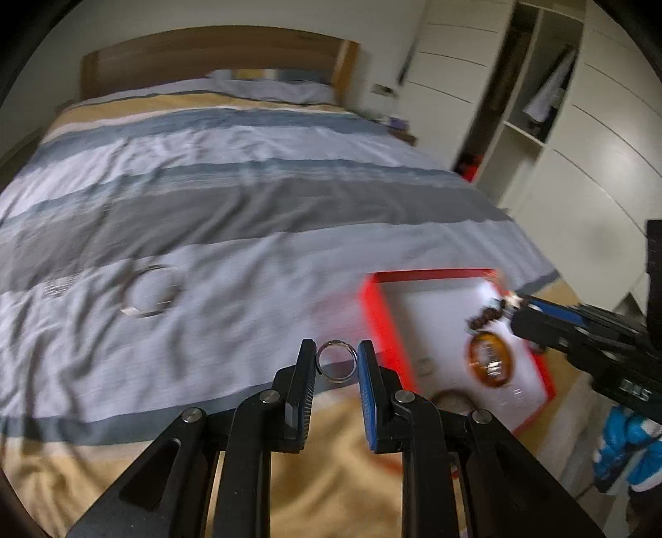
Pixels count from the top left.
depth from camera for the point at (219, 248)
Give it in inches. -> 10.9 in
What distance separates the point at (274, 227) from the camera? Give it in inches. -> 12.7 in
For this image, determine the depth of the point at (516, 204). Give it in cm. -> 108.6 cm
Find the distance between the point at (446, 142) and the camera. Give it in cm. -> 138.7 cm
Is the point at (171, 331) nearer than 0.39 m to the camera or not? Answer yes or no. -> yes
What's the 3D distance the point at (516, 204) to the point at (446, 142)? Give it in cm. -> 63.5 cm
